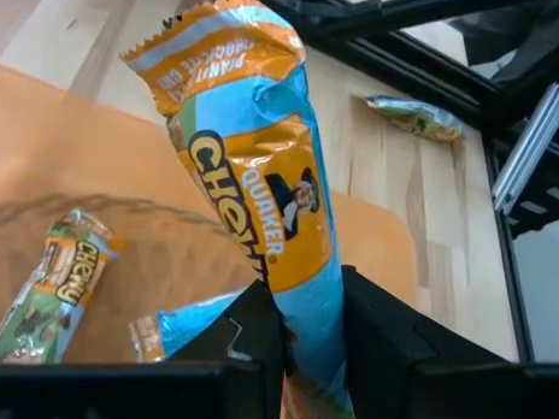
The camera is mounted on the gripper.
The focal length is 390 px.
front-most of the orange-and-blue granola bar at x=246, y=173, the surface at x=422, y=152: the orange-and-blue granola bar at x=246, y=173
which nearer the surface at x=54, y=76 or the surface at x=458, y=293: the surface at x=54, y=76
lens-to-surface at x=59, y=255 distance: 7.5 inches
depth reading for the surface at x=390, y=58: 16.5 inches
